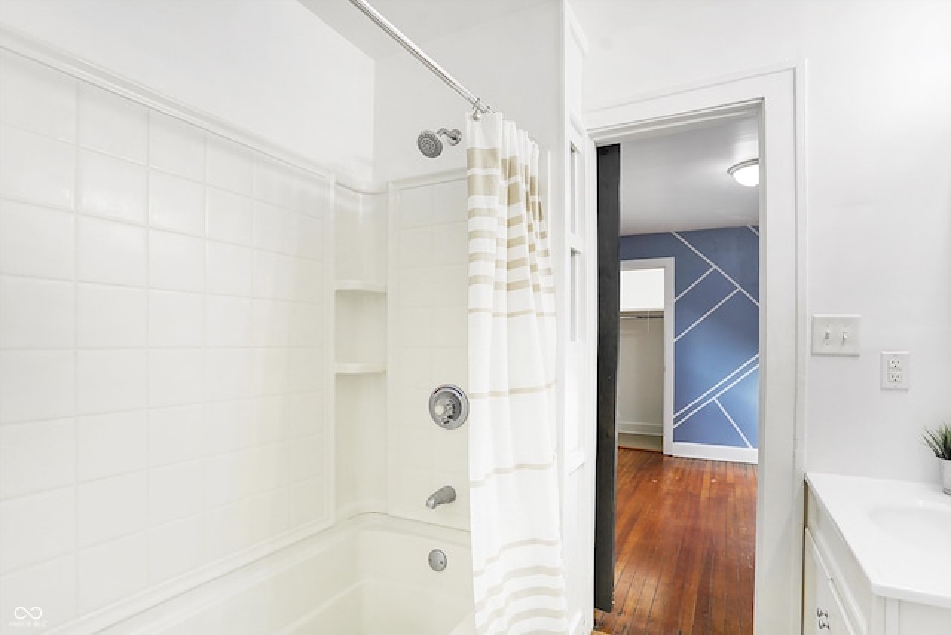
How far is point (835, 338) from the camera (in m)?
1.561
